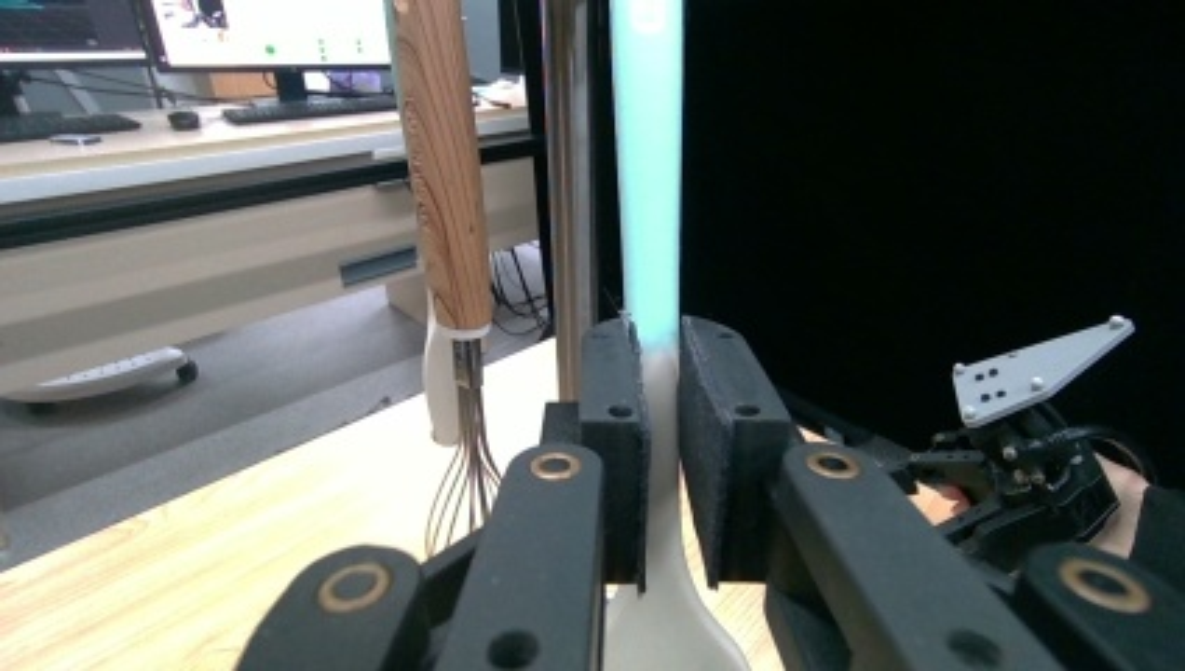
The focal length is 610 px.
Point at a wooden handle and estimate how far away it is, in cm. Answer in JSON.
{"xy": [429, 32], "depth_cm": 14.6}
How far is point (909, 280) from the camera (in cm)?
106.9
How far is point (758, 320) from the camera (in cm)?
140.2
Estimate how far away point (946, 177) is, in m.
0.96
